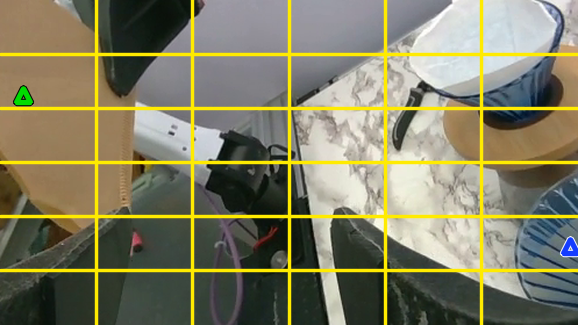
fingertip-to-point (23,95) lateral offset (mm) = left 82
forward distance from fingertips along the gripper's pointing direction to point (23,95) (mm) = 53
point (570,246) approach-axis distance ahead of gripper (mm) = 36
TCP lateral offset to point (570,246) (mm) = right 178
